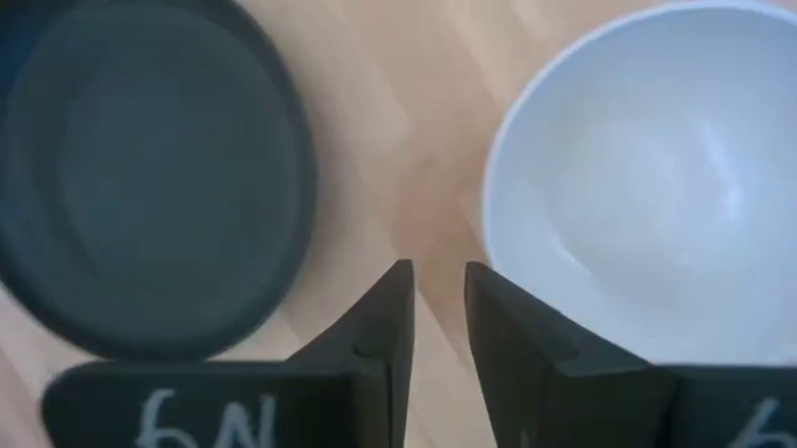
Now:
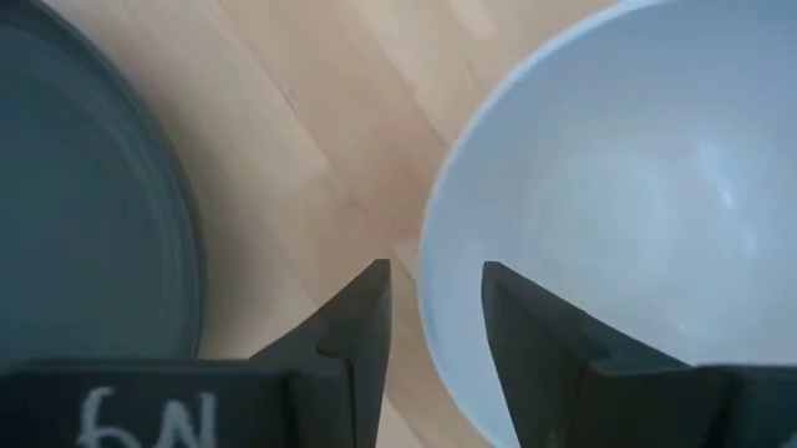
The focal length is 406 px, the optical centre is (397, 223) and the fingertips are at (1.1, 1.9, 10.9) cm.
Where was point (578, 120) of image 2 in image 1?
[608, 103]
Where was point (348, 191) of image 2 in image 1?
[426, 151]
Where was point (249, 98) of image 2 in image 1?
[357, 72]
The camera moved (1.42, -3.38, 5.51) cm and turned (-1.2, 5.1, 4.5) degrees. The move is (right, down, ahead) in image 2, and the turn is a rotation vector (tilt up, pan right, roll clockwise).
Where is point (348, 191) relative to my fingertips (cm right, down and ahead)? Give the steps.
Same point in image 1: (426, 151)
Lens distortion: small
With the camera's turn undone = (426, 151) rotated by (1.2, -5.1, -4.5) degrees = (384, 142)
Shift in y = 142 − 191 = -49 px
Pixels from centre = 142 − 223 = -81 px
Depth = (focal length × move down − pixels from centre × move ahead) ÷ shift = (406 × (-3.38) − (-81) × 5.51) ÷ (-49) = (-1372.28 − (-446.31)) ÷ (-49) = -925.97 ÷ (-49) = 18.9 cm
Right of the camera = (x − centre x) × depth ÷ focal length = (348 − 397) × 18.9 ÷ 406 = -2.3 cm
Down from the camera = (y − centre y) × depth ÷ focal length = (191 − 223) × 18.9 ÷ 406 = -1.5 cm
From the fingertips = (right, down, depth) − fingertips = (-2.3, -1.5, 18.9) − (1.1, 1.9, 10.9) = (-3.4, -3.4, 8.0) cm
Would closing now pinch that exact spot? no
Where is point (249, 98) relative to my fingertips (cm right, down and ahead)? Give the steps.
Same point in image 1: (357, 72)
Lens distortion: small
With the camera's turn undone = (357, 72) rotated by (1.2, -5.1, -4.5) degrees = (307, 65)
Shift in x = 307 − 249 = 58 px
Pixels from centre = 307 − 397 = -90 px
Depth = (focal length × move right − pixels from centre × move ahead) ÷ shift = (406 × 1.42 − (-90) × 5.51) ÷ 58 = (576.52 − (-495.9)) ÷ 58 = 1072.42 ÷ 58 = 18.5 cm
Right of the camera = (x − centre x) × depth ÷ focal length = (249 − 397) × 18.5 ÷ 406 = -6.7 cm
Down from the camera = (y − centre y) × depth ÷ focal length = (98 − 223) × 18.5 ÷ 406 = -5.7 cm
From the fingertips = (right, down, depth) − fingertips = (-6.7, -5.7, 18.5) − (1.1, 1.9, 10.9) = (-7.8, -7.6, 7.6) cm
Would closing now pinch that exact spot? no
